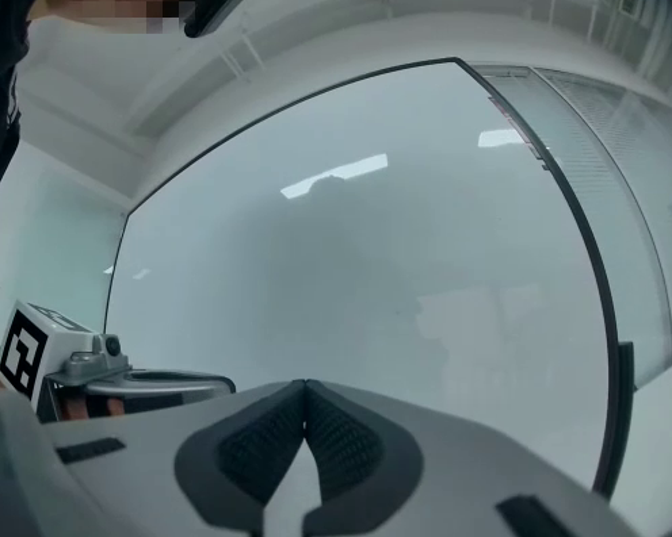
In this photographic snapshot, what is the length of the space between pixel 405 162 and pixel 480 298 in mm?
203

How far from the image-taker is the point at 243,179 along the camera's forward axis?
37.4 centimetres

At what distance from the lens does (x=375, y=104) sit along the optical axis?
0.33 meters

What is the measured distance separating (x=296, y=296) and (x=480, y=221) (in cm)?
25.1

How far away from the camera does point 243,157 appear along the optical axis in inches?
15.64

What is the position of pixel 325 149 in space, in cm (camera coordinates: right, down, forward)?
(-1.3, -20.6, 32.9)

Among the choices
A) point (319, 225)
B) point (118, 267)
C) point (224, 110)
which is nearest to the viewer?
point (319, 225)

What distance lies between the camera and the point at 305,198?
0.31 m

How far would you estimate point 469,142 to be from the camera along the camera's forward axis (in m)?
0.25

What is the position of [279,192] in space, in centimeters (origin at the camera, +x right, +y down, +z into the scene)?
(-9.4, -13.2, 33.1)

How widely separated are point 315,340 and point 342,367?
1.85 inches

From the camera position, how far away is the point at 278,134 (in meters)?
0.38

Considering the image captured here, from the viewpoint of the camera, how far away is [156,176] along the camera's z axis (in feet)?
4.33

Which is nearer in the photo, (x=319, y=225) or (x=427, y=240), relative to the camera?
(x=427, y=240)

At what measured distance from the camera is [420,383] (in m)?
0.20

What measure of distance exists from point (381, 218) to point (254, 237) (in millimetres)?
203

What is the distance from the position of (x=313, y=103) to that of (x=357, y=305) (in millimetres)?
433

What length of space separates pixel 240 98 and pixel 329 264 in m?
1.80

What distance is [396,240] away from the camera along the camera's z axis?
251 millimetres

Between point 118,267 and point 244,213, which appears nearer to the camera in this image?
point 244,213

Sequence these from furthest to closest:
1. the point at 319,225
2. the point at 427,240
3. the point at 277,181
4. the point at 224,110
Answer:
the point at 224,110, the point at 277,181, the point at 319,225, the point at 427,240

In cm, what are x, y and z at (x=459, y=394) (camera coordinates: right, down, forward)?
(13.6, 12.9, 18.3)

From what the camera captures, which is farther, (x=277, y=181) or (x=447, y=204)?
(x=277, y=181)
